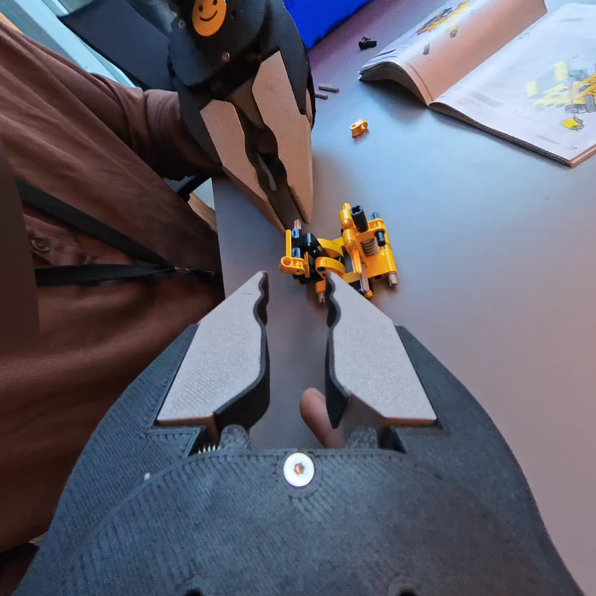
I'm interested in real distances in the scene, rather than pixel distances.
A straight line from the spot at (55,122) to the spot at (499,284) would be 39.1 centimeters long.
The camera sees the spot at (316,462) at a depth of 5.1 centimeters.
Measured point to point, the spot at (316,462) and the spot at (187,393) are 3.9 centimeters apart.
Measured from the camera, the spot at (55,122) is 24.0 centimeters away.
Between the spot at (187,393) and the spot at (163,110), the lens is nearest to the spot at (187,393).
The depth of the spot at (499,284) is 13.2 centimeters.
